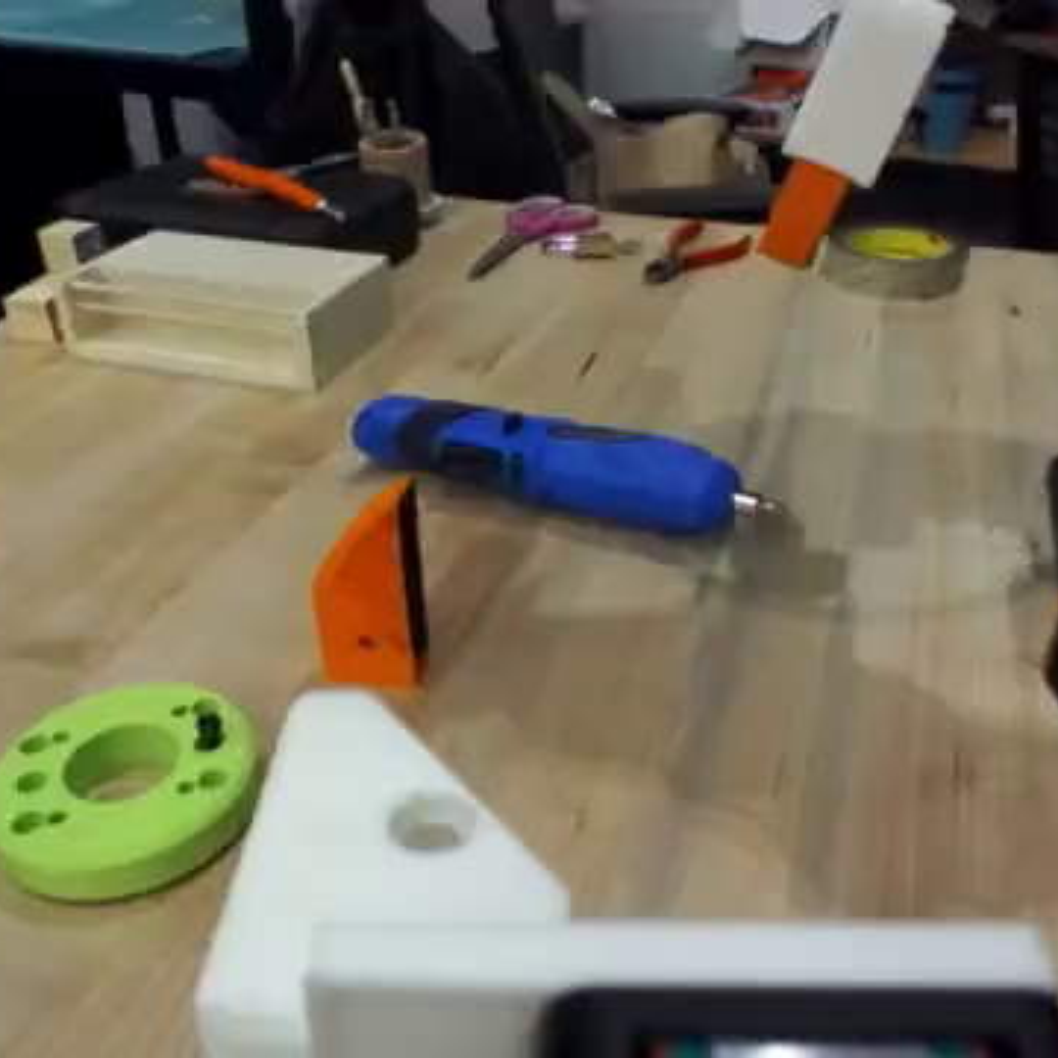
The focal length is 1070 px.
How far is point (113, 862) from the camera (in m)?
0.331
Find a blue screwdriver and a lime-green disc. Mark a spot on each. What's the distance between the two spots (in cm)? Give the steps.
Blue screwdriver: at (612, 474), depth ≈ 50.5 cm
Lime-green disc: at (121, 780), depth ≈ 38.2 cm
Offset across the image ≈ 21.5 cm
Depth offset = 50.5 - 38.2 = 12.3 cm
Distance = sqrt(offset across the image^2 + depth offset^2) = sqrt(21.5^2 + 12.3^2) = 24.8 cm
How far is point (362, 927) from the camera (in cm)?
10.8
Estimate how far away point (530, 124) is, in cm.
146.9
